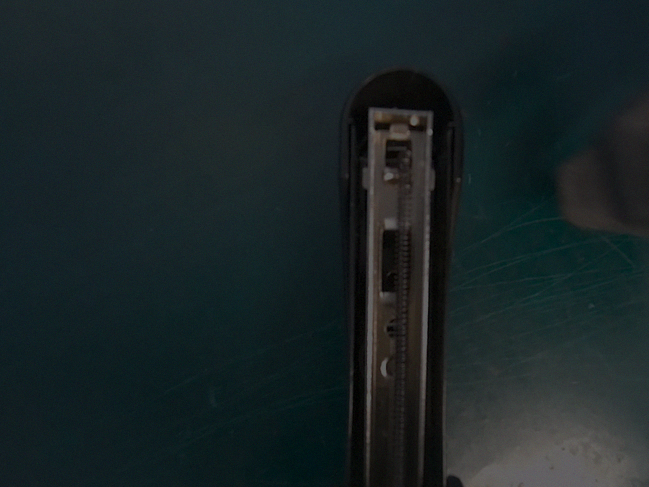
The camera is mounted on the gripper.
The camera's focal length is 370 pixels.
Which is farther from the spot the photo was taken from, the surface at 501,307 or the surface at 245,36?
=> the surface at 245,36
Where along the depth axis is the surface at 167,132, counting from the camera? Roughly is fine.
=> 5 inches
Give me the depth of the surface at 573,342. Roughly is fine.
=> 4 inches
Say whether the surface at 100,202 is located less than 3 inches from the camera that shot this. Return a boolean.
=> false
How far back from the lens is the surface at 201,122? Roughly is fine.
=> 5 inches
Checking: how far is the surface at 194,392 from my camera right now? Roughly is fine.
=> 4 inches
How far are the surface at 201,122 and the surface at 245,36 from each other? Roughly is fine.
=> 1 inch
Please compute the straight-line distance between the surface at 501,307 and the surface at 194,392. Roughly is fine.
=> 4 inches
